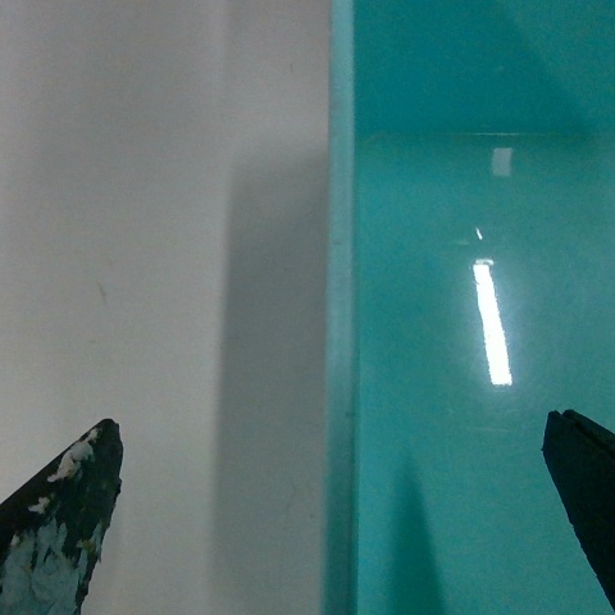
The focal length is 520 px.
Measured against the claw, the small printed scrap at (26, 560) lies left.
